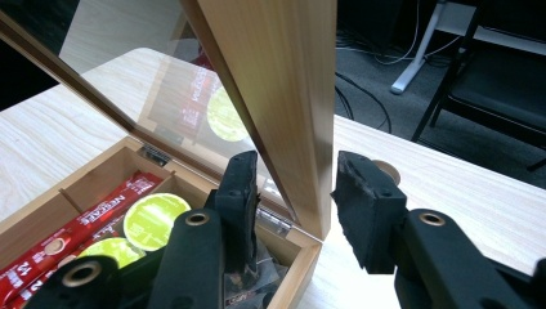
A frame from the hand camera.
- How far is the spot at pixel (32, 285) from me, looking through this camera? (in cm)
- 21.5 centimeters
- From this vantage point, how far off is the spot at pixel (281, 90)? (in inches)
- 2.5 inches
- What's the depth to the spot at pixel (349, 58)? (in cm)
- 184.4 centimeters
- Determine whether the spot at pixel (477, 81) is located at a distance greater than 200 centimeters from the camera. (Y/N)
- N
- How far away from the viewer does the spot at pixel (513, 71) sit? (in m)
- 0.953 meters
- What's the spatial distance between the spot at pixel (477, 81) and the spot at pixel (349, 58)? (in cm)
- 102.8 centimeters
